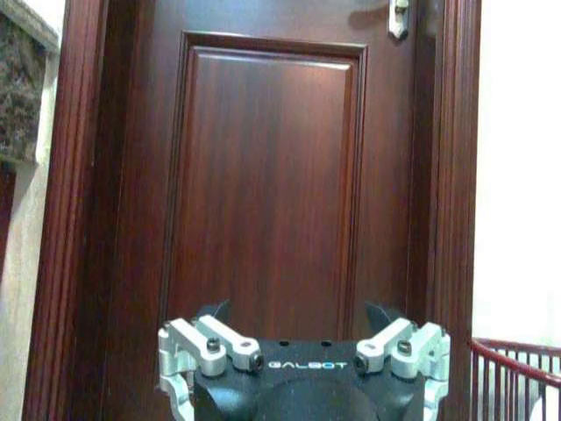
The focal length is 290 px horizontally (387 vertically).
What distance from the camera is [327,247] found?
0.668m

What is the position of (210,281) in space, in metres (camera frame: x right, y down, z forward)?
(-0.176, 0.120, 0.668)

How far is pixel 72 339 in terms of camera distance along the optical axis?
55.7cm

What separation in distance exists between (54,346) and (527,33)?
1038 millimetres

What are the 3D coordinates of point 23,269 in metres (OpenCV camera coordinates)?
(-0.522, 0.083, 0.559)

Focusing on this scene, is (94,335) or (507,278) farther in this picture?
(94,335)

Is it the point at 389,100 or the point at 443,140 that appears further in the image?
the point at 389,100

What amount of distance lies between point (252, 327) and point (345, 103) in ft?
1.490

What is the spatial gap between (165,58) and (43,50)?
232mm

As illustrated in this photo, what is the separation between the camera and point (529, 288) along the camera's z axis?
551 mm

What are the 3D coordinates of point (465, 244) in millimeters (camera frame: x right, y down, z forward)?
(342, 43, 539)

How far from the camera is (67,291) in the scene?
1.805 ft

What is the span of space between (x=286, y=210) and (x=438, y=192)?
322 mm

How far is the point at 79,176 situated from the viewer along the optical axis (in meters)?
0.560

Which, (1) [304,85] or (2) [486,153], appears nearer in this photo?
(2) [486,153]

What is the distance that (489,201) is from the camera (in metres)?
0.563

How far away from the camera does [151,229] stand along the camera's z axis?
0.670 metres

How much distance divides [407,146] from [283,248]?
1.123ft

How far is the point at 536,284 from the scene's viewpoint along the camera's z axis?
1.805 ft

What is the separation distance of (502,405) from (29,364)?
836 mm

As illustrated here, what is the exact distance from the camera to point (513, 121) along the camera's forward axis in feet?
1.861
